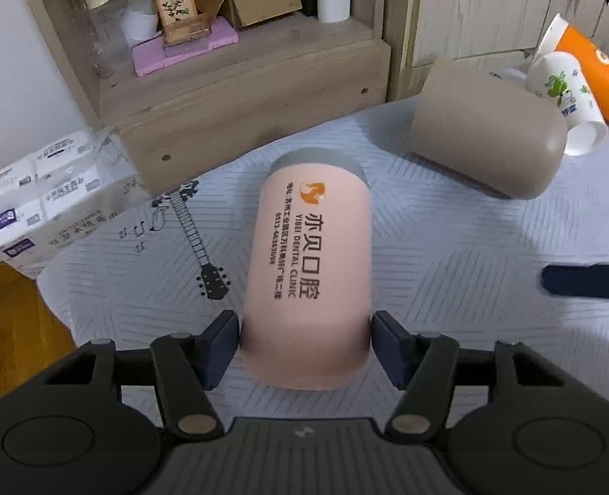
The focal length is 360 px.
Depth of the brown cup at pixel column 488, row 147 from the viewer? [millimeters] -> Roughly 206mm.
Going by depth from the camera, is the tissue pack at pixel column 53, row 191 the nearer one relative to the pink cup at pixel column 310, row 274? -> No.
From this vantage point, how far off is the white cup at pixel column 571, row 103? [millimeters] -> Roughly 234mm.
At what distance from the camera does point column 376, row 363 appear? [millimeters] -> Roughly 188mm.
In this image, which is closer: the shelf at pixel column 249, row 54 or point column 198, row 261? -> Point column 198, row 261.
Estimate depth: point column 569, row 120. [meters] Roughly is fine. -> Roughly 0.24m.
